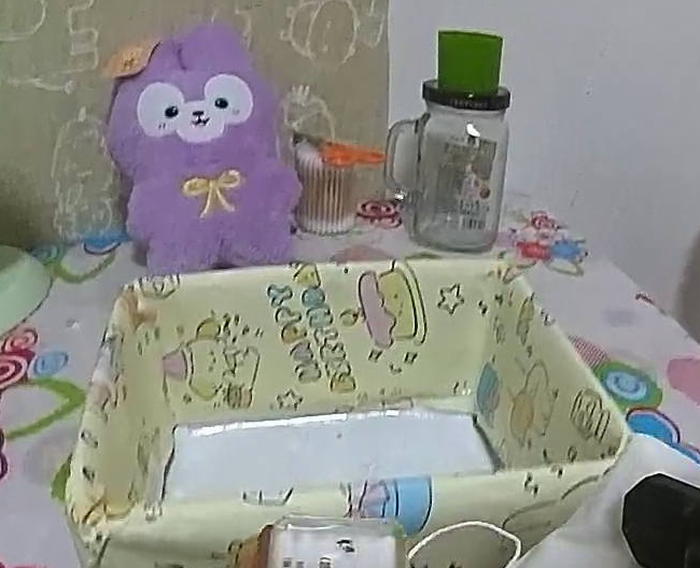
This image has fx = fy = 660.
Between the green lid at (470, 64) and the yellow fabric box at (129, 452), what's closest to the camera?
Looks like the yellow fabric box.
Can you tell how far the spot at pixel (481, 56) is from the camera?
The depth is 496 mm.
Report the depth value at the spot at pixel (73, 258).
The spot at pixel (73, 258) sits about 561 mm away.
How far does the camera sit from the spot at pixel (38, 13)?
Maybe 500 mm.
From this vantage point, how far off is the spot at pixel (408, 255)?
The camera is 559 mm from the spot at pixel (408, 255).
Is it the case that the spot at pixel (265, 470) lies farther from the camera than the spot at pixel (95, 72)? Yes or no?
no
